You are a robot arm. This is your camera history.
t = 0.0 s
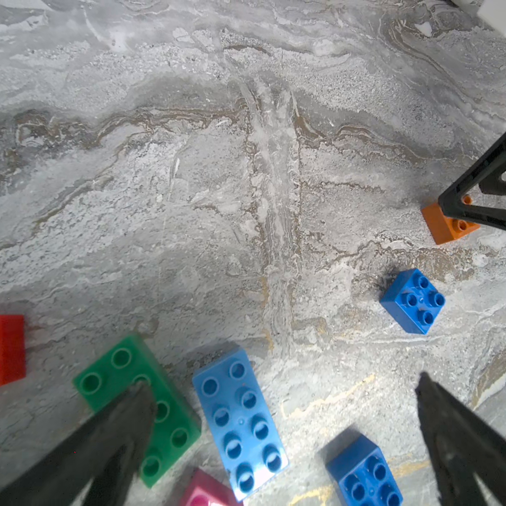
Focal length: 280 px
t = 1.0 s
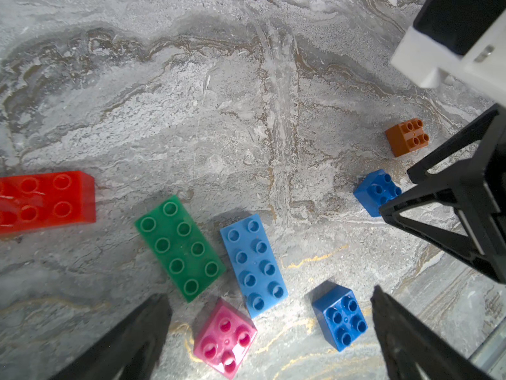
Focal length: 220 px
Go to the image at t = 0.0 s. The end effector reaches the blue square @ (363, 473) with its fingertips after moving two inches right, four inches down and one inch forward.
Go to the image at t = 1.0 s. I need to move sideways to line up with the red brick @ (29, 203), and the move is six inches left.
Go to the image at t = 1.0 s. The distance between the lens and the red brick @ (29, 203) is five inches.
